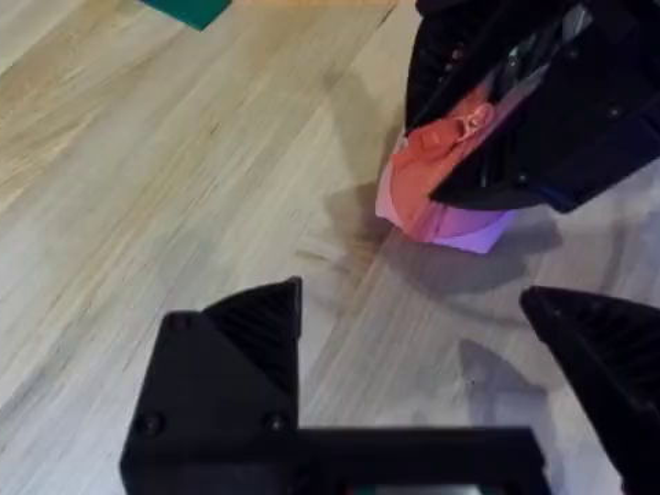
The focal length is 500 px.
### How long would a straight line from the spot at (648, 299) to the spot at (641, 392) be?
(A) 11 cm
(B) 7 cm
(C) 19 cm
C

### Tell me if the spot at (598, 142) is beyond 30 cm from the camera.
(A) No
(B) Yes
A

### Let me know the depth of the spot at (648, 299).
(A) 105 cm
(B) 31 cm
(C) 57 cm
B

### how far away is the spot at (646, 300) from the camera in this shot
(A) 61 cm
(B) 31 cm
B

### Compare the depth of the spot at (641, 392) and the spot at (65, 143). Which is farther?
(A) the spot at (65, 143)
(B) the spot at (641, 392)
A

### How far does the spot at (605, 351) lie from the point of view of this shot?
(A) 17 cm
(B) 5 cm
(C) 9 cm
A

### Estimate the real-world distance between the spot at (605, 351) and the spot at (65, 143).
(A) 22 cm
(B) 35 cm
B

